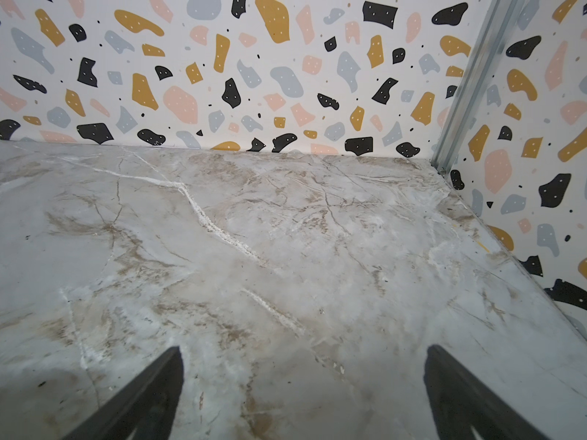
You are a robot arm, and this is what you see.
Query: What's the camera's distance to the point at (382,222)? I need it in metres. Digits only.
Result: 0.31
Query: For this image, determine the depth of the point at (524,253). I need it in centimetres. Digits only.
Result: 32
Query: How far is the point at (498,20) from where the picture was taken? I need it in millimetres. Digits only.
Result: 349
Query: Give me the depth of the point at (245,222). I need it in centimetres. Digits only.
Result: 30
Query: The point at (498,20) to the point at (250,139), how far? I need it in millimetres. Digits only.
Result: 429
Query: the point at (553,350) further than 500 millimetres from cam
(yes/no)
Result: No
